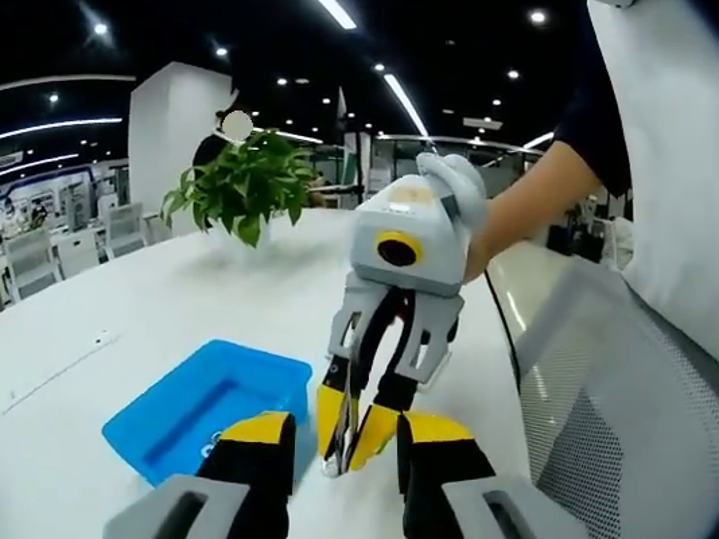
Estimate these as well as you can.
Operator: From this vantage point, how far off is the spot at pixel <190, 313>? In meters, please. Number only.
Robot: 0.425
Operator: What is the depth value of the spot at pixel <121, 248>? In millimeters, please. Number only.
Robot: 1979
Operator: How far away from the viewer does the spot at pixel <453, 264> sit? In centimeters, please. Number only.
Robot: 15.9
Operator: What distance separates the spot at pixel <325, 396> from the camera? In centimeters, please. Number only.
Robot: 16.6
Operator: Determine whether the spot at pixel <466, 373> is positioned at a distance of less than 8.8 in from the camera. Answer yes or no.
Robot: No
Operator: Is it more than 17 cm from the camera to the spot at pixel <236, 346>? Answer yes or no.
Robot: Yes
